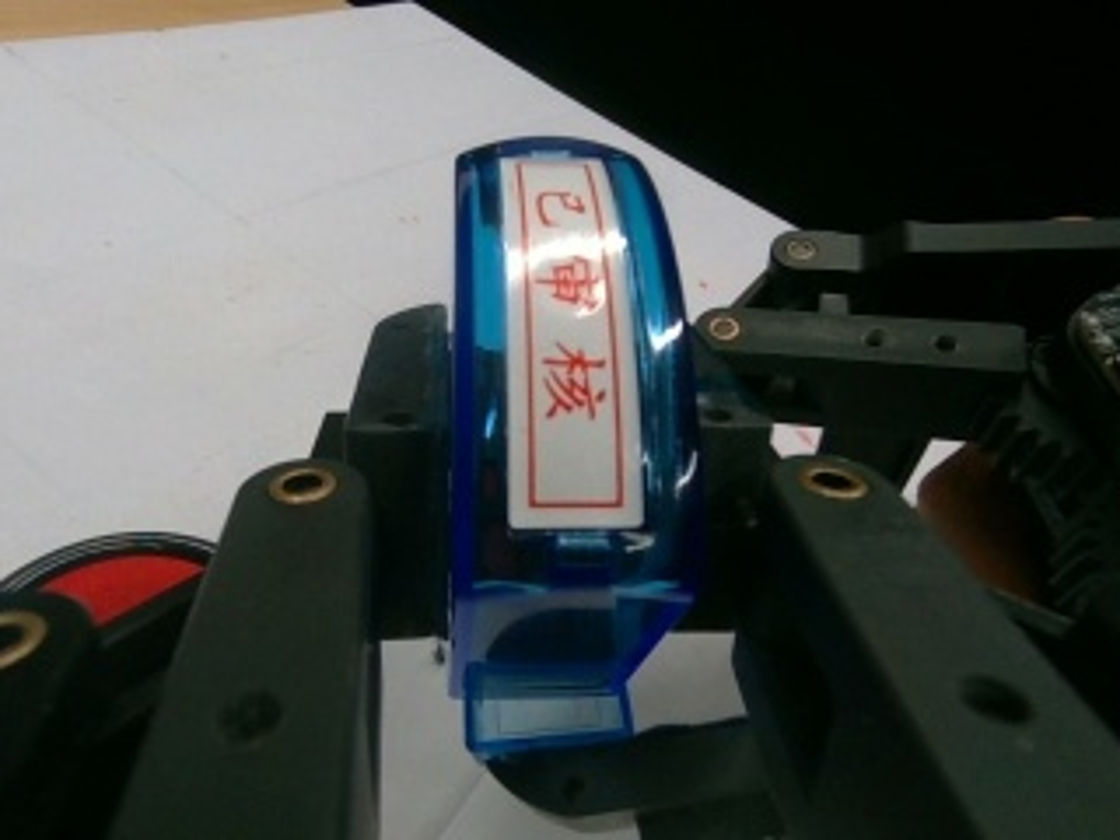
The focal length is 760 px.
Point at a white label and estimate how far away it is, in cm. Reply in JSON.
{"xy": [572, 348], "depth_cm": 8.1}
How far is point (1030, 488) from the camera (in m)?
0.119
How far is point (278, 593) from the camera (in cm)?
6.2
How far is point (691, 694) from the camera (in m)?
0.199
